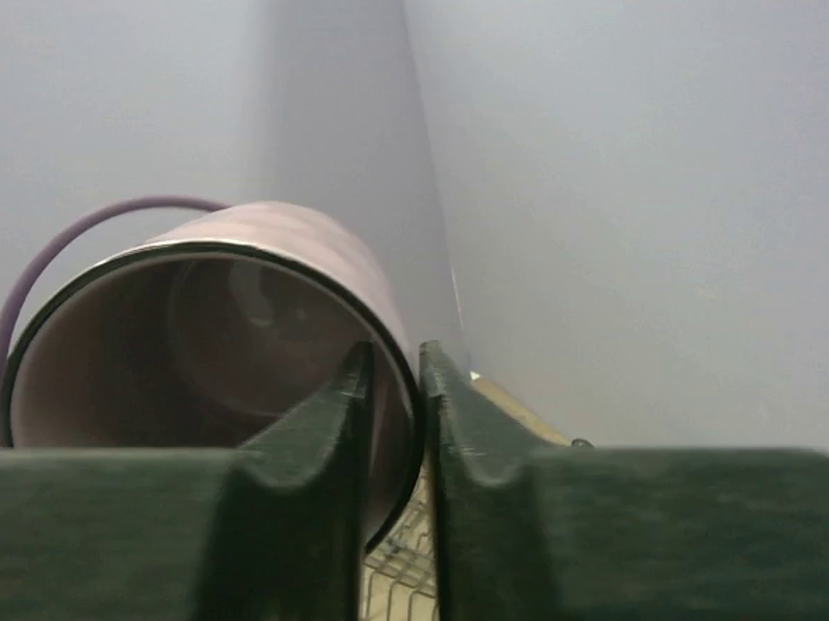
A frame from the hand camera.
1. Determine if the end effector, advanced 10 millimeters along its pointing direction, would still be short of the mauve cup.
yes
2. How far must I translate sideways so my jaws align with the mauve cup? [millimetres]
left 66 millimeters
